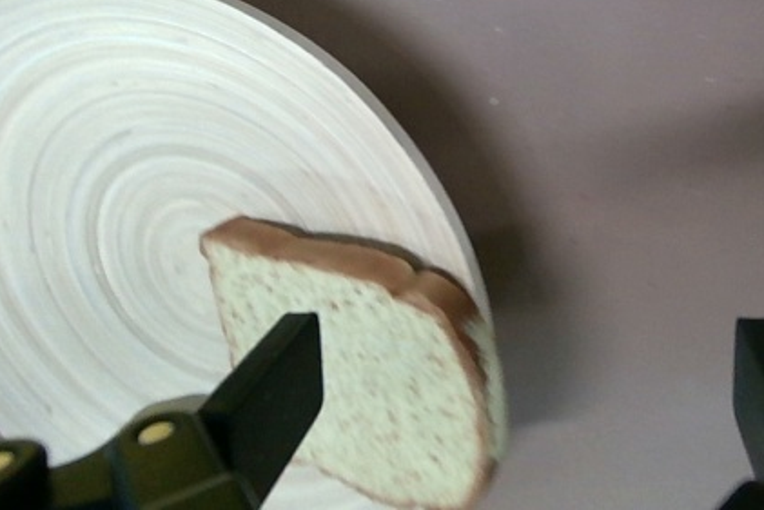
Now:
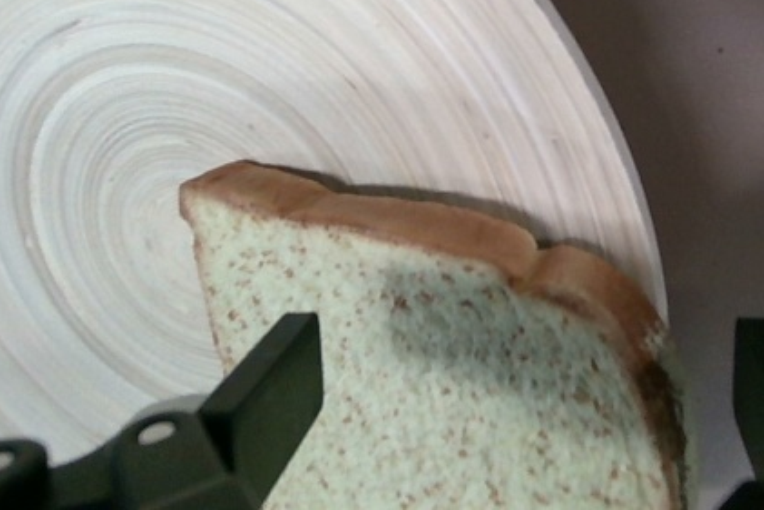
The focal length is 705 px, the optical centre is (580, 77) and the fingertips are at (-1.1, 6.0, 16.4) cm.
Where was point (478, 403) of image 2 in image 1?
[379, 363]
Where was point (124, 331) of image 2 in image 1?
[161, 326]
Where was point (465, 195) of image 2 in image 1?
[375, 239]
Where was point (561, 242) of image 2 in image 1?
[428, 268]
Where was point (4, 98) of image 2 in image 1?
[81, 177]
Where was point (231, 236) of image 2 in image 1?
[232, 266]
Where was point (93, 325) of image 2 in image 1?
[140, 323]
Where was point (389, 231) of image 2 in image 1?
[325, 264]
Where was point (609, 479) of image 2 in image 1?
[449, 403]
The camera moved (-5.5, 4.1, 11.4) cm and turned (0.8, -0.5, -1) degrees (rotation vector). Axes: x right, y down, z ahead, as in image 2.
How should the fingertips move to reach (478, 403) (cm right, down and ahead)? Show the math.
Same point in image 1: (379, 363)
Lens distortion: small
With the camera's turn undone = (379, 363) rotated by (-0.8, 0.5, 1) degrees = (379, 370)
Parallax in x = 379 − 478 = -99 px
Pixels from centre = 379 − 580 = -201 px
Depth = (focal length × move right − pixels from centre × move ahead) / parallax = (705 × (-5.5) − (-201) × 11.4) / (-99) = (-3877.5 − (-2291.4)) / (-99) = -1586.1 / (-99) = 16.0 cm
Right of the camera = (x − centre x) × depth / focal length = (478 − 580) × 16.0 / 705 = -2.3 cm
Down from the camera = (y − centre y) × depth / focal length = (403 − 77) × 16.0 / 705 = 7.4 cm
From the fingertips = (right, down, depth) − fingertips = (-2.3, 7.4, 16.0) − (-1.1, 6.0, 16.4) = (-1.2, 1.4, -0.4) cm
If I closed now, would that point be between the fingertips? maybe
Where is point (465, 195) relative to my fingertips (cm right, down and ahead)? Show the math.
Same point in image 1: (375, 239)
Lens distortion: small
With the camera's turn undone = (375, 239) rotated by (-0.8, 0.5, 1) degrees = (378, 245)
Parallax in x = 378 − 465 = -87 px
Pixels from centre = 378 − 580 = -202 px
Depth = (focal length × move right − pixels from centre × move ahead) / parallax = (705 × (-5.5) − (-202) × 11.4) / (-87) = (-3877.5 − (-2302.8)) / (-87) = -1574.7 / (-87) = 18.1 cm
Right of the camera = (x − centre x) × depth / focal length = (465 − 580) × 18.1 / 705 = -3.0 cm
Down from the camera = (y − centre y) × depth / focal length = (195 − 77) × 18.1 / 705 = 3.0 cm
From the fingertips = (right, down, depth) − fingertips = (-3.0, 3.0, 18.1) − (-1.1, 6.0, 16.4) = (-1.9, -3.0, 1.7) cm
If I closed now, would that point be between the fingertips? no
